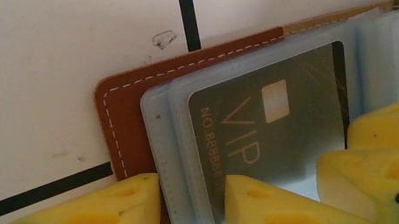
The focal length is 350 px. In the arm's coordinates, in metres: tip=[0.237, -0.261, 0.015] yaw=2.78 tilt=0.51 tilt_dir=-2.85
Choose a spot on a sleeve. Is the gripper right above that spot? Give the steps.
Sleeve: pixel (275, 106)
Spot straight below the gripper: (190, 190)
Gap right in the picture ≈ 0.024 m
Gap up in the picture ≈ 0.022 m
Picture right, in the arm's axes = (cos(yaw), sin(yaw)) = (cos(2.78), sin(2.78)) = (-0.935, 0.354)
Picture up, in the arm's axes = (-sin(yaw), cos(yaw)) = (-0.354, -0.935)
Move = gap right · picture right + gap up · picture up = 0.024 · (-0.935, 0.354) + 0.022 · (-0.354, -0.935) = (-0.030, -0.012) m
Goal = tip + move = (0.237, -0.261) + (-0.030, -0.012) = (0.207, -0.273) m
Distance to move = √((-0.030)² + (-0.012)²) = 0.032 m
Lined up (within 0.02 m)? 0.032 ≥ 0.02, so no
